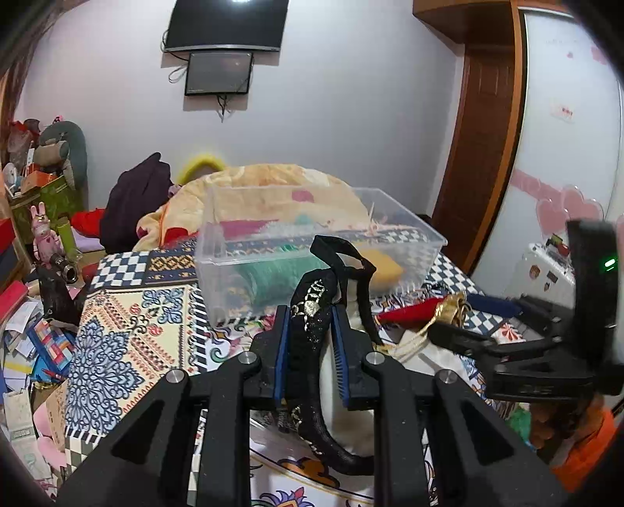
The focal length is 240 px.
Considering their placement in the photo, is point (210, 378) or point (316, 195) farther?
point (316, 195)

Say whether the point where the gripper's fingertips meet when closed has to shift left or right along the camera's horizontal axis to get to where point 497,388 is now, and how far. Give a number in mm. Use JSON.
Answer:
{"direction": "right", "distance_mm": 98}

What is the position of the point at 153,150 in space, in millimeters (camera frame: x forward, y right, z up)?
(1197, -1024, 650)

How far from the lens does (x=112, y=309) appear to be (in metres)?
0.186

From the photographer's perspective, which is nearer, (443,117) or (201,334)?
(201,334)

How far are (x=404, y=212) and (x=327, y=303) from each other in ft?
0.787

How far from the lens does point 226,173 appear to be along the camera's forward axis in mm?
810

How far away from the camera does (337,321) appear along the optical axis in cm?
10.3

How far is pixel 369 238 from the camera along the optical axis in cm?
37.3

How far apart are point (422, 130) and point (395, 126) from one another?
0.334 metres

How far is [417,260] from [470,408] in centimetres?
21.0

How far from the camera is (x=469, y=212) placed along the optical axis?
1835 millimetres

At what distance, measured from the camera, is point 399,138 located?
5.884 ft

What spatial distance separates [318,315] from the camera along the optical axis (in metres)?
0.109

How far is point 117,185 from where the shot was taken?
27.05 inches

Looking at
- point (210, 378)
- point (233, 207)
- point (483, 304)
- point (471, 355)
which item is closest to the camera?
point (210, 378)

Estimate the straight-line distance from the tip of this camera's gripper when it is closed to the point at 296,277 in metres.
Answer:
0.074

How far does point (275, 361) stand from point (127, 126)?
171.8cm

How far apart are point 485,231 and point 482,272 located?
267mm

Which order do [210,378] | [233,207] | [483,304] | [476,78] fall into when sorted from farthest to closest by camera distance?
[476,78]
[233,207]
[483,304]
[210,378]

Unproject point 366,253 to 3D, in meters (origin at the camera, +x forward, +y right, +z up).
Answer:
(0.211, 0.048, -0.002)

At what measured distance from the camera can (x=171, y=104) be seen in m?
1.087

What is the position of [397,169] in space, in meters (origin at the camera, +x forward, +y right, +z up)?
(1.963, 0.763, 0.731)

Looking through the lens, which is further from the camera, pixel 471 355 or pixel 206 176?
pixel 206 176

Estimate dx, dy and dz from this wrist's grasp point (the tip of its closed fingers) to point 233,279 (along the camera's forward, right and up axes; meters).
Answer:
(0.049, -0.061, 0.013)

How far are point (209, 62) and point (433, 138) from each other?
198.9cm

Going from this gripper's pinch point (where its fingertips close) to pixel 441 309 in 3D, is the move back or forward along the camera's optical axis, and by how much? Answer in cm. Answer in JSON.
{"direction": "forward", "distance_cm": 2.8}
